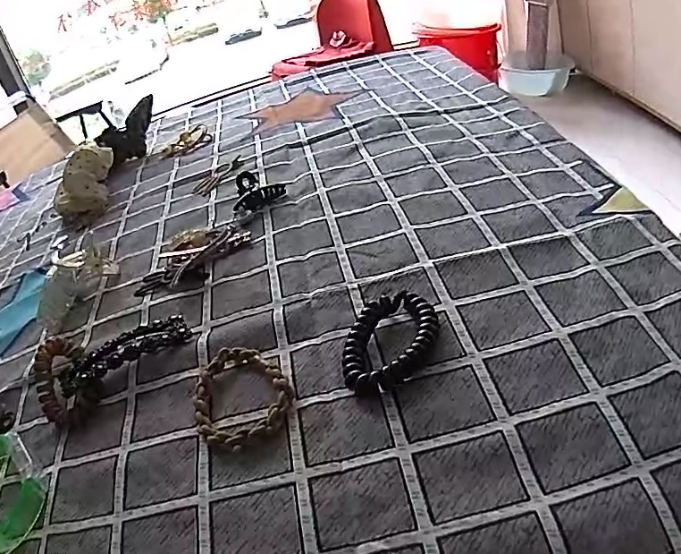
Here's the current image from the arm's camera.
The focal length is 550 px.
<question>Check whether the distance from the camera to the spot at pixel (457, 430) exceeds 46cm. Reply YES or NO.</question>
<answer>NO</answer>
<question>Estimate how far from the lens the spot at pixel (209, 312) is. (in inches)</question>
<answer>roughly 12.5in</answer>
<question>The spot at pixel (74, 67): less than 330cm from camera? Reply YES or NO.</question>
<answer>YES</answer>
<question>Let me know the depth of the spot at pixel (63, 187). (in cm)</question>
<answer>roughly 50.9cm</answer>
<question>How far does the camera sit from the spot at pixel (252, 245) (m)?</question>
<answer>roughly 0.367m</answer>
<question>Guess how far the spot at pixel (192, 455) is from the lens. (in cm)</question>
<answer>roughly 23.1cm</answer>
